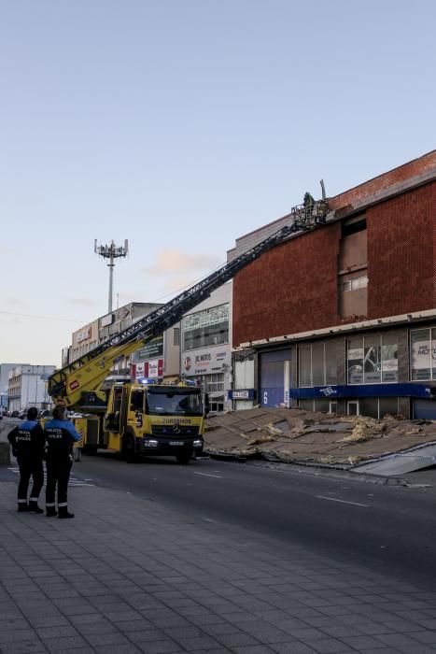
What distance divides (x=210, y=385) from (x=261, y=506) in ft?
141

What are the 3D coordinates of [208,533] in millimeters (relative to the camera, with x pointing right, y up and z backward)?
(-127, -2808, -10250)

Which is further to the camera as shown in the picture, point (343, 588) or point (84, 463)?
point (84, 463)

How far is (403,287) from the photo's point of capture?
35.1 m

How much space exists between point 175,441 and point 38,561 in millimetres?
16889

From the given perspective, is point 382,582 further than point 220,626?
Yes

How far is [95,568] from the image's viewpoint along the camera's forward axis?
296 inches

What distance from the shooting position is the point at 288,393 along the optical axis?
4528 cm

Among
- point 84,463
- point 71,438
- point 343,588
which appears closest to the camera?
point 343,588

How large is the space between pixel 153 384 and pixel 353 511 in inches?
504

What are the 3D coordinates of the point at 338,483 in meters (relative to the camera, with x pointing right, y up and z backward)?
(3.10, -4.03, -19.38)

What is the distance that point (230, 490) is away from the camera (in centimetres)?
1652

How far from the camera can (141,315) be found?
78250mm

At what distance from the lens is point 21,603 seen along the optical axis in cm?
605

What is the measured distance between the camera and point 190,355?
6088cm

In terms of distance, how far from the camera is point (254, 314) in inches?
1922

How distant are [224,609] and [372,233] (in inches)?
1303

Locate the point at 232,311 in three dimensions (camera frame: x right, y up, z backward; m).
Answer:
(0.99, 1.08, -52.91)

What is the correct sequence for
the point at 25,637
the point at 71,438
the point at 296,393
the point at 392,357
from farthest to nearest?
the point at 296,393 → the point at 392,357 → the point at 71,438 → the point at 25,637

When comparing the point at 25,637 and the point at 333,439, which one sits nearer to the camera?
the point at 25,637

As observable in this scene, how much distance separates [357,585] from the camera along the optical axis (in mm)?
7328

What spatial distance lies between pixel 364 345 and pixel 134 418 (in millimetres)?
17018

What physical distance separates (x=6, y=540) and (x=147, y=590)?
305 centimetres
